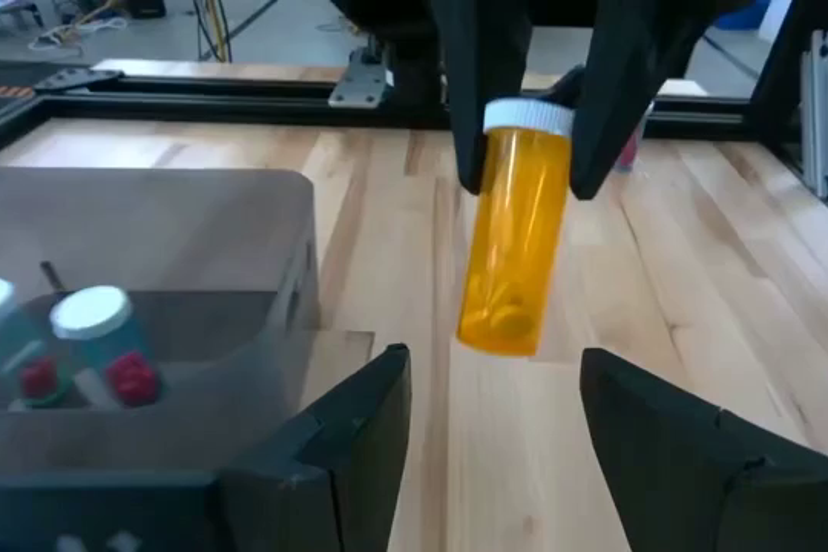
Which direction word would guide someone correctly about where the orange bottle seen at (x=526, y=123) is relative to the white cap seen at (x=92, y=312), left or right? right
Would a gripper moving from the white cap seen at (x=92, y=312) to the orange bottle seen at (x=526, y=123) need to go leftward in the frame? no
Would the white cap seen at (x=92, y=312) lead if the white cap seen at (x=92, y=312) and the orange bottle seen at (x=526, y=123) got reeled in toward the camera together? no
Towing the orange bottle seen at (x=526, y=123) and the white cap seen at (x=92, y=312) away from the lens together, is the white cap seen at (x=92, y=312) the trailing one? no
